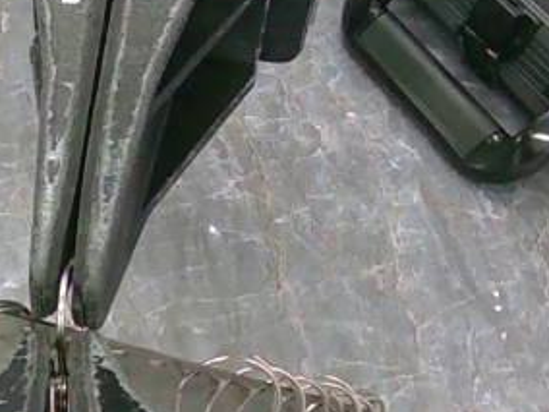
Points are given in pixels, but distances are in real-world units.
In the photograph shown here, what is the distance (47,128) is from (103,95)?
0.011m

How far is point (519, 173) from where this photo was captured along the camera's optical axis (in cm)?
43.5

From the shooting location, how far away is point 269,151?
43.0 centimetres

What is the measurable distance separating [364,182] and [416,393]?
0.358ft

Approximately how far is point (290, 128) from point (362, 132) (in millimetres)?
37

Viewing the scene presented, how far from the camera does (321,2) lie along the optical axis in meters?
0.500

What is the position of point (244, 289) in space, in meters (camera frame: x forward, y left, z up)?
(0.382, 0.015, -0.037)

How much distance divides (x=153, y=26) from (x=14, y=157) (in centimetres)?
27.8

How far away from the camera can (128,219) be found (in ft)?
0.467

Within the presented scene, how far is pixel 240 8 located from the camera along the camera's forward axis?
0.548ft

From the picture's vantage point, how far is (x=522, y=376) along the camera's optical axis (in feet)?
1.281

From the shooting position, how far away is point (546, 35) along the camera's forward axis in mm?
438

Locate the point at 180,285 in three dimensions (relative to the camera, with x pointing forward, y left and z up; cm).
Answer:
(37.5, 4.3, -3.5)

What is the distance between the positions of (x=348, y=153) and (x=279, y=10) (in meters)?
0.257

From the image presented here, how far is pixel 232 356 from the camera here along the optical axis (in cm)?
36.1

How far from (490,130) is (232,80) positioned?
27.2 cm

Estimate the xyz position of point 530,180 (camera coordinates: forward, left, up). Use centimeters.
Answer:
(45.7, -12.2, 1.1)

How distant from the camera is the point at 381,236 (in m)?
0.416

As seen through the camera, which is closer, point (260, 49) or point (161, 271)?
point (260, 49)
